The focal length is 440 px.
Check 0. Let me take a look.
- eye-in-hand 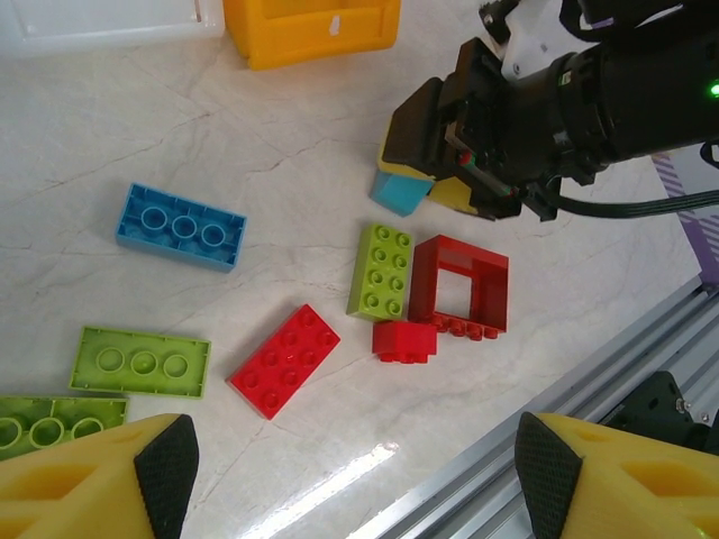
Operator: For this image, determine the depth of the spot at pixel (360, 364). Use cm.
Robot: About 29.4 cm.
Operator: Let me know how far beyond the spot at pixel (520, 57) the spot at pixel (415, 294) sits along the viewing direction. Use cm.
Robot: About 4.8 cm.
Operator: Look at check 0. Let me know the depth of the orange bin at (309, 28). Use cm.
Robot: About 28.3 cm.
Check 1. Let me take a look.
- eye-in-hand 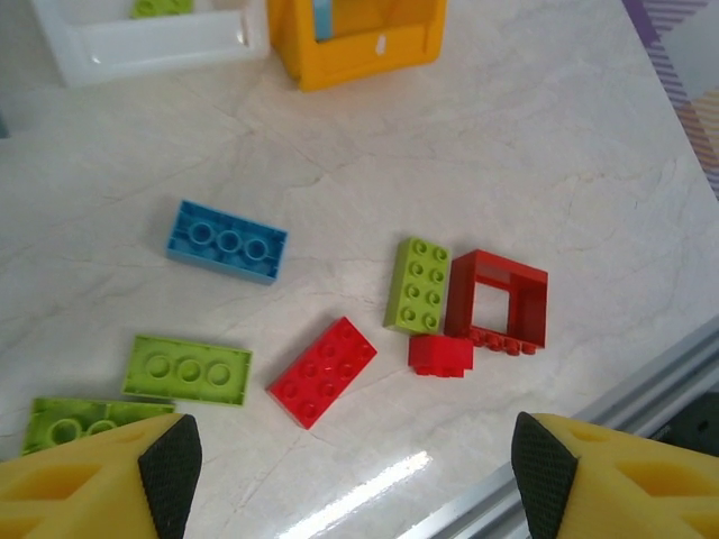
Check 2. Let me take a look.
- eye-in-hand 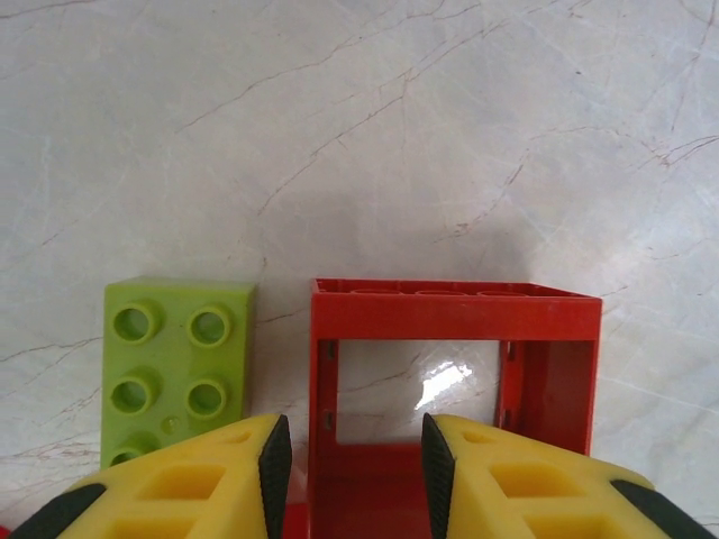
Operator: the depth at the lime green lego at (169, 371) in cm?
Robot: About 9.9 cm.
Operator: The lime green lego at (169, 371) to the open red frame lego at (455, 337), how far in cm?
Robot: About 6.4 cm.
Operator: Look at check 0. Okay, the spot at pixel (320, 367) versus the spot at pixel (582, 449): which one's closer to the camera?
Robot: The spot at pixel (582, 449).
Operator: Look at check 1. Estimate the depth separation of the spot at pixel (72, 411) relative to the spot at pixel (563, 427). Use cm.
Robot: About 13.2 cm.
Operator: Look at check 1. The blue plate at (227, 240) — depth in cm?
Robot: About 26.1 cm.
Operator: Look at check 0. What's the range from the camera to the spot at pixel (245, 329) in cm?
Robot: About 26.6 cm.
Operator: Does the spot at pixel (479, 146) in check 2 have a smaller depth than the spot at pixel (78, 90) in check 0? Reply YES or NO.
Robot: YES.
